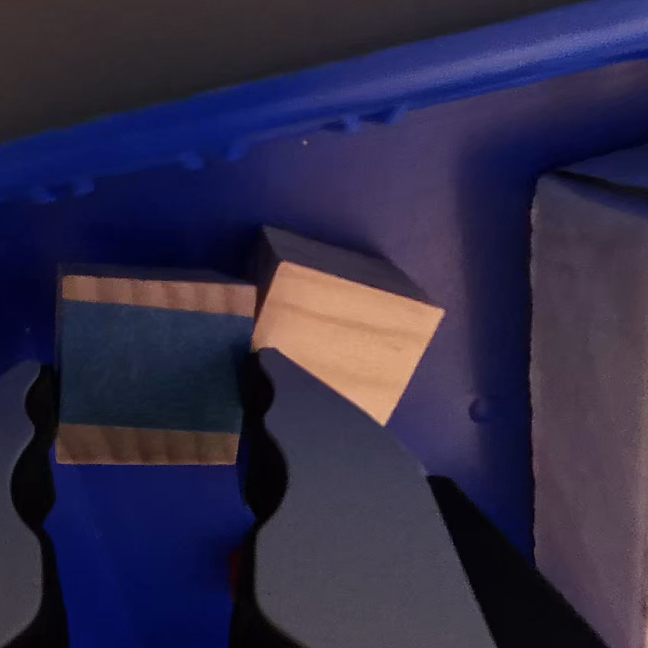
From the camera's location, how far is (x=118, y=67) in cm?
15.6

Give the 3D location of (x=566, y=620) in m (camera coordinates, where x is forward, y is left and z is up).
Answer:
(0.079, -0.026, -0.034)

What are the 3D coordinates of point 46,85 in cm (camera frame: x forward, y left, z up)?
(15.3, 7.0, 6.0)

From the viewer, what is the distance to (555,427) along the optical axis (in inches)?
8.00

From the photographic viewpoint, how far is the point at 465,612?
0.253 feet

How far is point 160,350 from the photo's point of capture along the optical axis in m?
0.12

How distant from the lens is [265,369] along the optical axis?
0.12 m

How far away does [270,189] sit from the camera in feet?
0.57

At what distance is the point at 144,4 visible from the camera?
0.503 feet

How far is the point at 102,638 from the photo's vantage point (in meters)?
0.19

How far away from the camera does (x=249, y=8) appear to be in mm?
160
